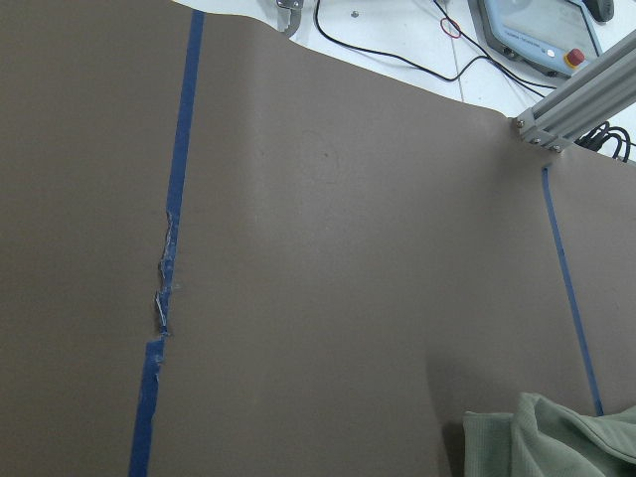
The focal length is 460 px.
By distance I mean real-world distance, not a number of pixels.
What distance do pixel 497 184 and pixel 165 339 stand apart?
14.42 inches

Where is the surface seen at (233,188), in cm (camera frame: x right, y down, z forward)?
(-6.5, -4.0, 34.9)

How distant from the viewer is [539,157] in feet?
1.76

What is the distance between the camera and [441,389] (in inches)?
14.19

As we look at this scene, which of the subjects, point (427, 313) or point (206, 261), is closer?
point (206, 261)

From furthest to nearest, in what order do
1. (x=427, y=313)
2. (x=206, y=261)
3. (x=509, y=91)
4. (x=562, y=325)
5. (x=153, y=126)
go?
(x=509, y=91), (x=562, y=325), (x=427, y=313), (x=153, y=126), (x=206, y=261)

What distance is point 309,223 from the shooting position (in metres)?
0.37

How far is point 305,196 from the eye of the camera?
37.5 centimetres

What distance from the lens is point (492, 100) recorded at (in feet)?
2.40

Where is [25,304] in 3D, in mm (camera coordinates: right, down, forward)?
(-167, 36, 263)

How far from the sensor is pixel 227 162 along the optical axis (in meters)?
0.35

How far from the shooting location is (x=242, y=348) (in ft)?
1.00

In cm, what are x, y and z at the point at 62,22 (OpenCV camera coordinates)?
(-19.0, -16.2, 34.0)

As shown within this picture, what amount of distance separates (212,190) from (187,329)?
0.10 meters

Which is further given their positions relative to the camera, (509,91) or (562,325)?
(509,91)

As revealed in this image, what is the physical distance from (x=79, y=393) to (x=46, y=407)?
17 millimetres

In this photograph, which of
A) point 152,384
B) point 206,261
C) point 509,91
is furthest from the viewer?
point 509,91

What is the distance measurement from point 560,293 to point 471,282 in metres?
0.12

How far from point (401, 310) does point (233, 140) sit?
0.19 metres

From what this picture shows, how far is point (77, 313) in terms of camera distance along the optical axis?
27.2 cm

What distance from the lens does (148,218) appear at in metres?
0.31

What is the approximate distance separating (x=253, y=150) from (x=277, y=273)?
0.341 feet

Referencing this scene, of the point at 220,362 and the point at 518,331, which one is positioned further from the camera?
the point at 518,331
